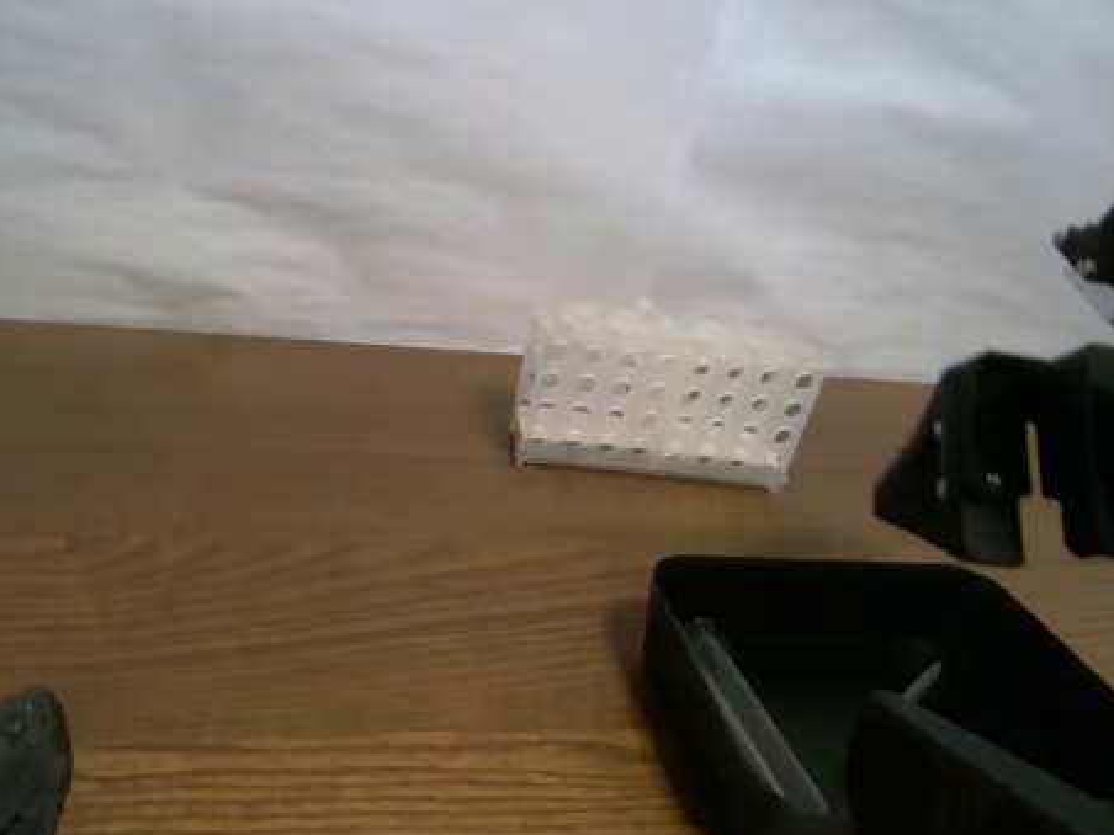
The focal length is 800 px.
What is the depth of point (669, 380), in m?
0.484
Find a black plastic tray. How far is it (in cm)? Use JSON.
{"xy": [782, 636], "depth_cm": 38.8}
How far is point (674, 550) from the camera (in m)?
0.451
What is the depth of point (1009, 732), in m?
0.361
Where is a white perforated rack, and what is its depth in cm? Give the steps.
Pixel: (656, 395)
Edge pixels: (520, 380), (809, 411)
Size in pixels = sqrt((809 - 520)^2 + (411 - 380)^2) = 291 px
True size: about 18.5 cm
Distance from the camera = focal length * true size / size in pixels = 800 * 18.5 / 291 = 50.9 cm
